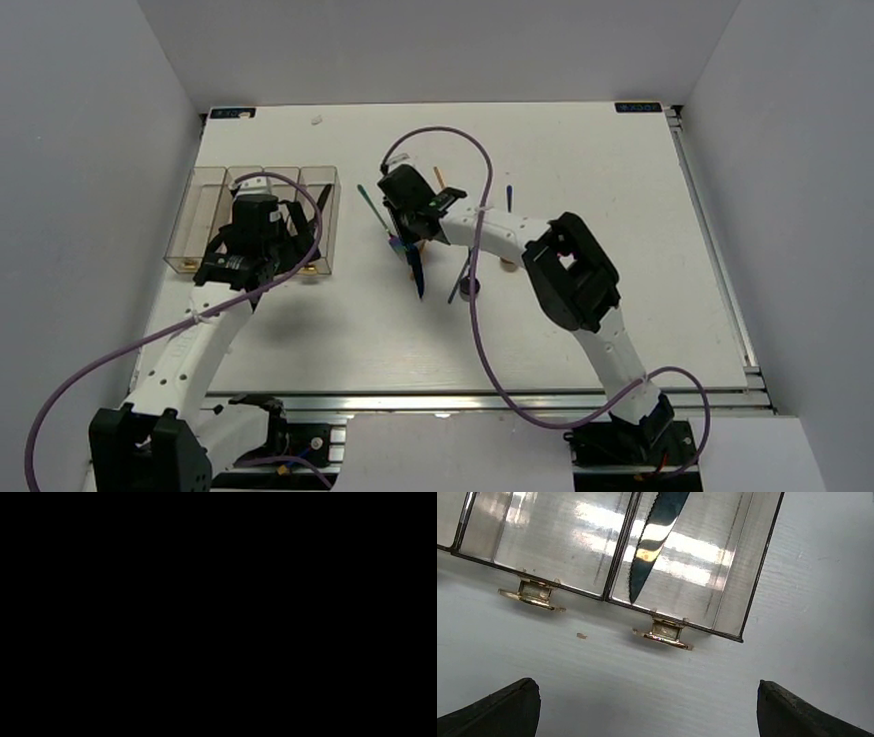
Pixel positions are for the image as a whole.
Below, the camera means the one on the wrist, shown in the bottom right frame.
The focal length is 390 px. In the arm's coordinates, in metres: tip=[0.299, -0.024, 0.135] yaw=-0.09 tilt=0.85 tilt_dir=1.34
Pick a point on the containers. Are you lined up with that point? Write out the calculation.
Containers: at (548, 501)
Spot straight below the gripper: (625, 660)
Error right in the picture ~ -0.051 m
Error up in the picture ~ 0.107 m
Picture right, in the arm's axes = (cos(yaw), sin(yaw)) = (cos(-0.09), sin(-0.09)) = (0.996, -0.090)
Picture up, in the arm's axes = (-sin(yaw), cos(yaw)) = (0.090, 0.996)
Move = error right * picture right + error up * picture up = -0.051 * (0.996, -0.090) + 0.107 * (0.090, 0.996) = (-0.041, 0.111) m
Goal = tip + move = (0.299, -0.024) + (-0.041, 0.111) = (0.258, 0.087) m
Distance to move = sqrt((-0.041)**2 + 0.111**2) = 0.118 m
Lined up (within 0.02 m)? 0.118 >= 0.02, so no
